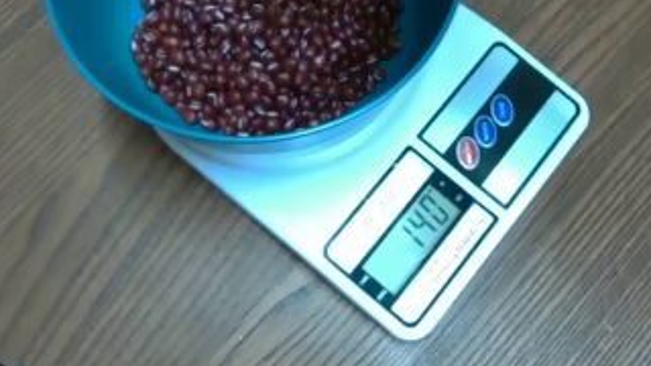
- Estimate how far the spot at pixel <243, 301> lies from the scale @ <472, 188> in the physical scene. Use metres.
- Around 0.123 metres.
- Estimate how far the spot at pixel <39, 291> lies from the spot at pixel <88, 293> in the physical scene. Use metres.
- Around 0.024 metres.
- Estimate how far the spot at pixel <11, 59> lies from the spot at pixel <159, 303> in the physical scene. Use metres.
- Around 0.160 metres.
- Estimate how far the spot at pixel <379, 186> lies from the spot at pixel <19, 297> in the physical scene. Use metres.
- Around 0.184 metres.
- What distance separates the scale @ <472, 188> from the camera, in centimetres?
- Approximately 31.6 centimetres.
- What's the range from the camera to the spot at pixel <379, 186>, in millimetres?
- That's 312 millimetres.
